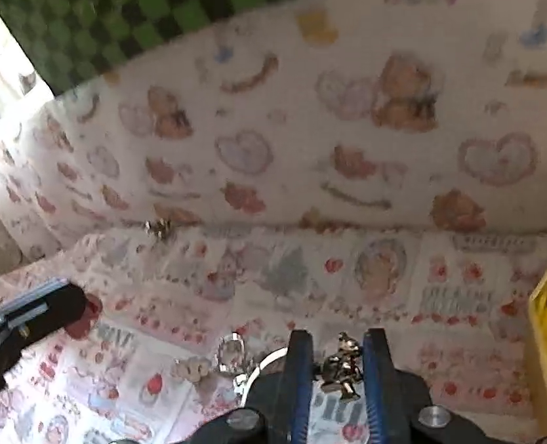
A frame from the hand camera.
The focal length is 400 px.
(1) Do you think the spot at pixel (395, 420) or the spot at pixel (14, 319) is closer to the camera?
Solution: the spot at pixel (395, 420)
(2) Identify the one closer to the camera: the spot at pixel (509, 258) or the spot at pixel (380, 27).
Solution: the spot at pixel (380, 27)
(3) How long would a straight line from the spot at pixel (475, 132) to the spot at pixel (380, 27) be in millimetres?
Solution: 59 millimeters
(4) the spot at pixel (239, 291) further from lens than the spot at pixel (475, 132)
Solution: yes
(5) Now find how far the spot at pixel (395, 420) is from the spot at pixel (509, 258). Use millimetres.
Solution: 134 millimeters
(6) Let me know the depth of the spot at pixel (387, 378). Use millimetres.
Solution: 91 millimeters
